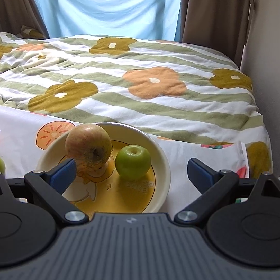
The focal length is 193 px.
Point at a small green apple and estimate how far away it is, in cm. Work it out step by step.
Pixel: (133, 161)
Edges: (133, 144), (133, 181)
Apparent span = 181 - 144 = 37 px
True span ≈ 5.3 cm
Distance = focal length × true span / apparent span = 193 × 5.3 / 37 = 27.6 cm
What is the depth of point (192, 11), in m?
1.15
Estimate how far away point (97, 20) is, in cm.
147.4
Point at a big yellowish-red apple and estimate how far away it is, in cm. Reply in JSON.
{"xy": [89, 146], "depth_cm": 26.3}
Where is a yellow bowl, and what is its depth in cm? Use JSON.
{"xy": [161, 160], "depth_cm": 28.2}
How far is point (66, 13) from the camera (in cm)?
146.6
